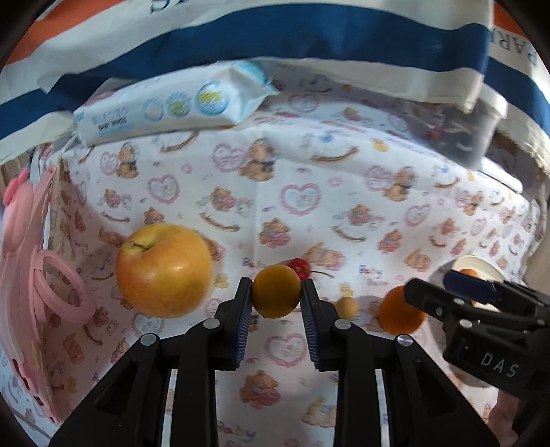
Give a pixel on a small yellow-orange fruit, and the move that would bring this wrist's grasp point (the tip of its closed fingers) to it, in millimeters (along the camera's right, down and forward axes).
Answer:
(277, 291), offset (2, -3, -27)

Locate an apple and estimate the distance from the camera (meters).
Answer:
(163, 270), 0.134 meters

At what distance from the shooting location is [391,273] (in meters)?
0.225

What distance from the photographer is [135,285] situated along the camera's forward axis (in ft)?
0.405

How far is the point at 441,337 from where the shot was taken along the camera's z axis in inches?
6.07

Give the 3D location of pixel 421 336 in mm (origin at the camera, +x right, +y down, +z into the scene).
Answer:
(154, 112, 160)

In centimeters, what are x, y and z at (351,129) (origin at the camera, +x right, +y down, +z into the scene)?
(7.4, -9.6, 17.7)

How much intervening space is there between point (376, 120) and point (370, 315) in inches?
9.09

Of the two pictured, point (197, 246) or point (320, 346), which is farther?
point (197, 246)

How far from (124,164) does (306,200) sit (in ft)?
0.594

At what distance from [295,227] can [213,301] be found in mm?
107

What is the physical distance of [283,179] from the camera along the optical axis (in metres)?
0.176

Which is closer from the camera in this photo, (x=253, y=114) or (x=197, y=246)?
(x=197, y=246)

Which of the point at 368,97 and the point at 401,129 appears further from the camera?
the point at 368,97

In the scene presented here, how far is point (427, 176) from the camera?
16.1 centimetres

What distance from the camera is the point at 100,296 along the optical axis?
18.0 cm

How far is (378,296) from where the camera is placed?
0.203 metres

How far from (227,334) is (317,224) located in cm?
14.8

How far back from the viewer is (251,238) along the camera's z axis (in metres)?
0.208
